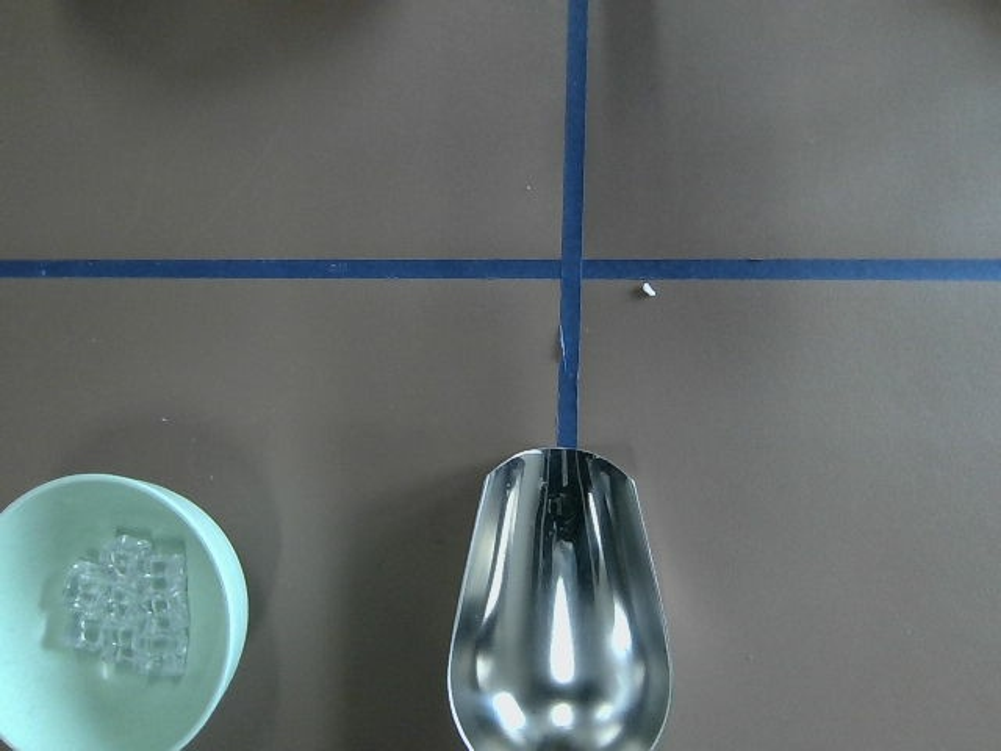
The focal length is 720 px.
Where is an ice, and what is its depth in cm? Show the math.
Location: (127, 598)
Endpoints: (126, 534), (126, 668)
Size in the image = 668 − 534 = 134 px
Real size ≈ 7.0 cm
Distance = focal length × real size / size in the image = 720 × 7.0 / 134 = 37.6 cm
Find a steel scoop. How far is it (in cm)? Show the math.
Location: (557, 661)
Endpoints: (459, 600), (659, 600)
Size in the image = 659 − 459 = 200 px
Real size ≈ 9.1 cm
Distance = focal length × real size / size in the image = 720 × 9.1 / 200 = 32.8 cm
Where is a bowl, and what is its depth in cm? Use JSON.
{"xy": [64, 700], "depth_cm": 36.4}
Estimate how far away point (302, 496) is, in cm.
37.3
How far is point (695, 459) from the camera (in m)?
0.351
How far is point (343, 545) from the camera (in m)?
0.370
